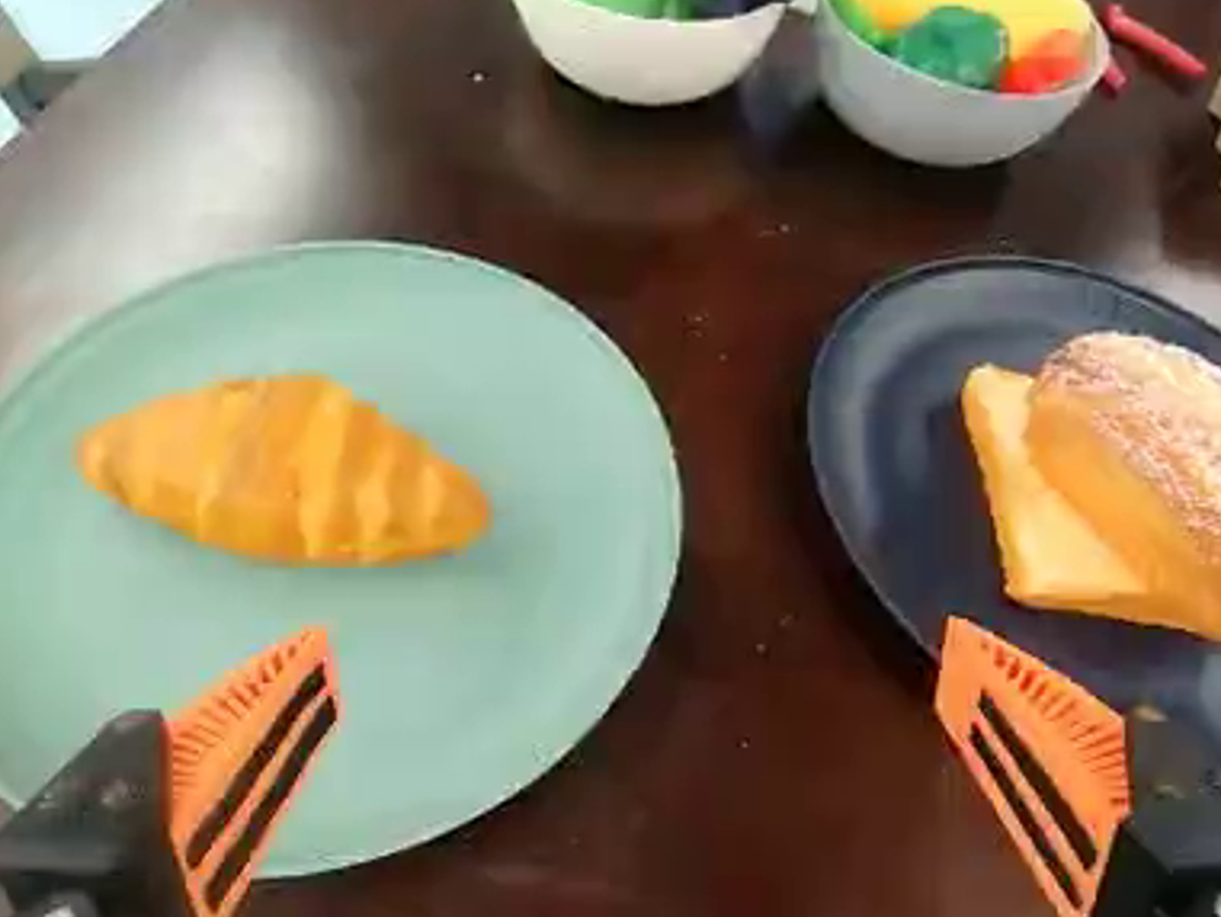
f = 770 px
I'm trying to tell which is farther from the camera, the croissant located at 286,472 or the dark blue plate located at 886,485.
dark blue plate
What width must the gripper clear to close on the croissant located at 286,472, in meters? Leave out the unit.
0.065
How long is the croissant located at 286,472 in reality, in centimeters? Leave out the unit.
13.2
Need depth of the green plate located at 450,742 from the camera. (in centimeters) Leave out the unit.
24.6
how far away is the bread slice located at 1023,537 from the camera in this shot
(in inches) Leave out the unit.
11.8
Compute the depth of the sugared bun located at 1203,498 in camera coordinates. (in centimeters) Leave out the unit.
25.6
